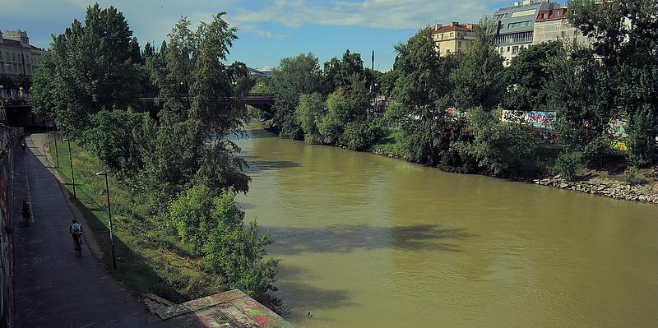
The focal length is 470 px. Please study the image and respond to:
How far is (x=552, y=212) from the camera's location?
3181 centimetres

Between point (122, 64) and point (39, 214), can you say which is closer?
point (39, 214)

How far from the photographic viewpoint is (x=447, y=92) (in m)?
48.8

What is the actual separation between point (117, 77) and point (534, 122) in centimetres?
4234

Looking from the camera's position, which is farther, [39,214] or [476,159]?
[476,159]

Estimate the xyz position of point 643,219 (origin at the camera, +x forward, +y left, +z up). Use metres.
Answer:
(29.92, -20.08, -3.57)

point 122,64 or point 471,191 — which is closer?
point 471,191

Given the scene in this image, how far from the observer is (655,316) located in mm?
17578

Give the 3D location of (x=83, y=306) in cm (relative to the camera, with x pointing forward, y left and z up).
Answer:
(1422, 745, -431)

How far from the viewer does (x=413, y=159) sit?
171 ft

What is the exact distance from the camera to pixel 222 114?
78.5 feet

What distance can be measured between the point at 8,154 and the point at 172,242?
1789cm

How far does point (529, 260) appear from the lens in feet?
75.7

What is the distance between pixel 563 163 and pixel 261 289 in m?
31.7

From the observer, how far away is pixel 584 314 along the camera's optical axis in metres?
17.8

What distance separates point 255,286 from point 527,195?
27.5m

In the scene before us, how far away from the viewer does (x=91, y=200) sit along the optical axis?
90.4 ft

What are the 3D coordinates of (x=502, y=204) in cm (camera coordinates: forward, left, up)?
(3416, -1267, -294)

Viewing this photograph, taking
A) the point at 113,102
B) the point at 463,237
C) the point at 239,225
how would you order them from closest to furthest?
the point at 239,225
the point at 463,237
the point at 113,102

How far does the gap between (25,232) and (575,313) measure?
23.4 m

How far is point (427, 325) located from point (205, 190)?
414 inches

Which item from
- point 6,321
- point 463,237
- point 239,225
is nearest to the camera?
point 6,321

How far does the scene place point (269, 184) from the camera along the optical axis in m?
40.7
